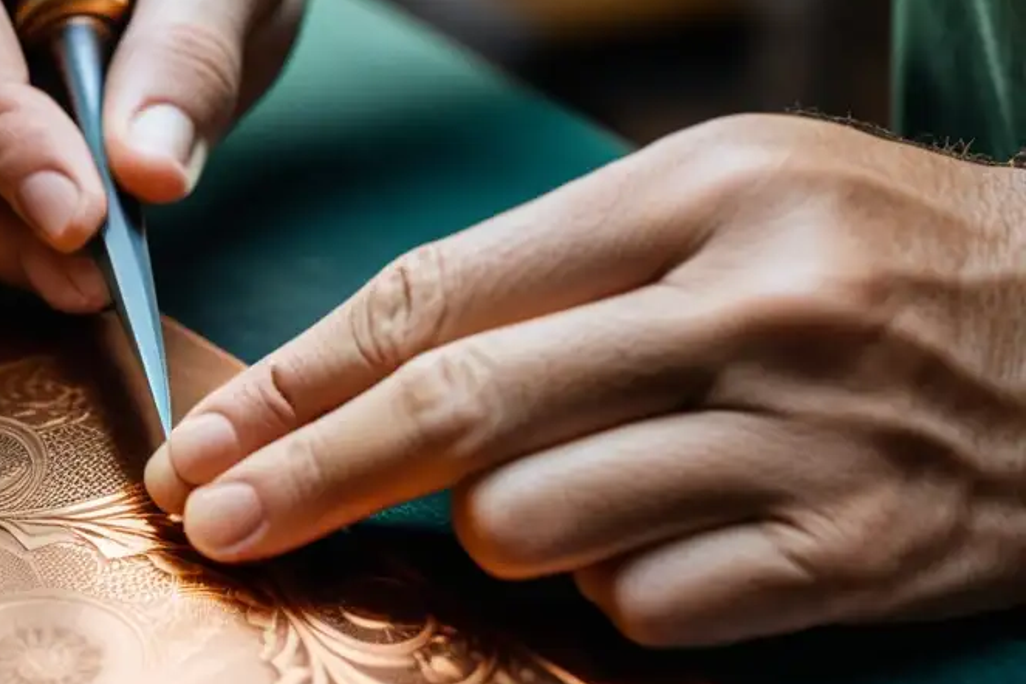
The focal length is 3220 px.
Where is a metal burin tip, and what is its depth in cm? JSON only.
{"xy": [119, 222], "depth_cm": 49.6}
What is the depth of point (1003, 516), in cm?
44.9
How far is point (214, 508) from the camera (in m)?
0.451
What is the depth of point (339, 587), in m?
0.454
